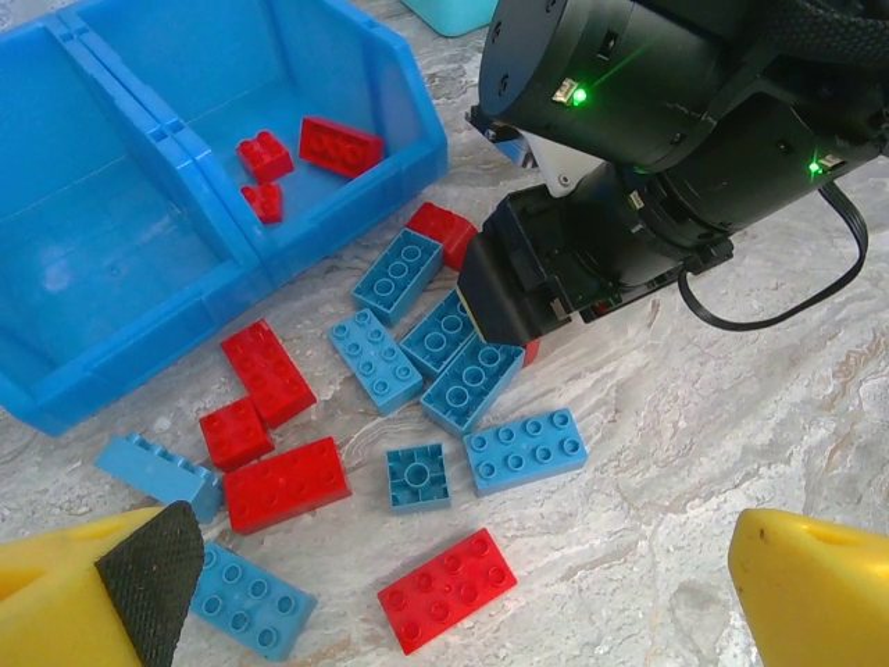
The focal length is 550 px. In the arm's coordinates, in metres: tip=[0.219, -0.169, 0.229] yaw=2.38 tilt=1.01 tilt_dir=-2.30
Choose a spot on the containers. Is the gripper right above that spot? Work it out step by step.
Containers: pixel (104, 229)
Going straight down, the gripper lands at: (480, 628)
Error right in the image: about -0.283 m
Error up in the image: about 0.268 m
Image right, in the arm's axes = (cos(yaw), sin(yaw)) = (cos(2.38), sin(2.38)) = (-0.724, 0.690)
Image up, in the arm's axes = (-sin(yaw), cos(yaw)) = (-0.690, -0.724)
Move = error right * image right + error up * image up = -0.283 * (-0.724, 0.690) + 0.268 * (-0.690, -0.724) = (0.020, -0.389) m
Target = tip + move = (0.219, -0.169) + (0.020, -0.389) = (0.239, -0.558) m
Length of the move = sqrt(0.020^2 + (-0.389)^2) = 0.390 m
Lined up (within 0.02 m)? 0.390 >= 0.02, so no
